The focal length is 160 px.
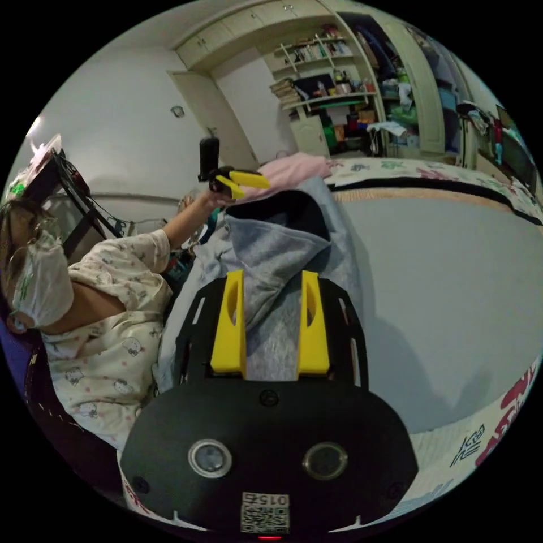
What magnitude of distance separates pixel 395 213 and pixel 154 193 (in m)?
2.28

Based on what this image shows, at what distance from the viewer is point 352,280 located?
260mm

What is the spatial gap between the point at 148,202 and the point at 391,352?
2.28 metres

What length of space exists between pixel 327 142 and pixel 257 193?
9.350 ft

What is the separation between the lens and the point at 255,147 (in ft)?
10.18

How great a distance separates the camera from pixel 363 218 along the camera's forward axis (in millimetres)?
352

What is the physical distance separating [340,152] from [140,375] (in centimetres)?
406.2

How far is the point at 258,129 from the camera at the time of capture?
2.71 meters

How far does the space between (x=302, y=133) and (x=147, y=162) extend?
8.310ft

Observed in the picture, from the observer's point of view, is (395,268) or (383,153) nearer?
(395,268)

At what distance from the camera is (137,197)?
1.33 metres

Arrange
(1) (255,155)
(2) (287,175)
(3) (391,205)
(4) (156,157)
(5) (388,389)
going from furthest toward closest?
(1) (255,155), (4) (156,157), (2) (287,175), (3) (391,205), (5) (388,389)

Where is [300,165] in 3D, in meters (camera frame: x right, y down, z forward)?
(0.166, -0.566, 0.726)

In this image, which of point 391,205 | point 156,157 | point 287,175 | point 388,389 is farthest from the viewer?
point 156,157

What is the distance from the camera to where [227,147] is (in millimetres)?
2496

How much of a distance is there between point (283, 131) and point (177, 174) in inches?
97.00

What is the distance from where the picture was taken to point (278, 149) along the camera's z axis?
3.03m

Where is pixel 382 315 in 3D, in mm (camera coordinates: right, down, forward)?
(183, 67, 216)

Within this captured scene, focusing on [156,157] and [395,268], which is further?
[156,157]

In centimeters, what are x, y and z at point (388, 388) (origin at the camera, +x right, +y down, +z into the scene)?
(16.7, 16.0, 15.2)

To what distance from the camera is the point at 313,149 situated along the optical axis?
7.868ft

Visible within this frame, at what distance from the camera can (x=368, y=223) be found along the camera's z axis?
0.34 metres

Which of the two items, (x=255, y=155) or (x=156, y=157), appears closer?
(x=156, y=157)
